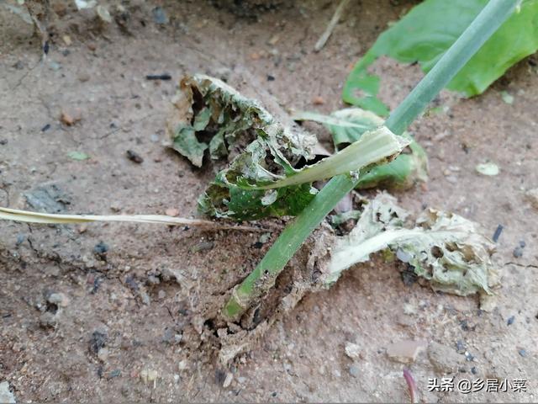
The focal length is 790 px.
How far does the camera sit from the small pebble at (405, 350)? I'd estimate 27.8 cm.
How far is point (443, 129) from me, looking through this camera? About 34.7 cm from the camera.
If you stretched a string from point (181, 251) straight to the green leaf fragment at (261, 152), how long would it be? Approximately 5.3 cm.
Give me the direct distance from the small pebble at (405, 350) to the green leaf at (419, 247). 3.9 cm or so.
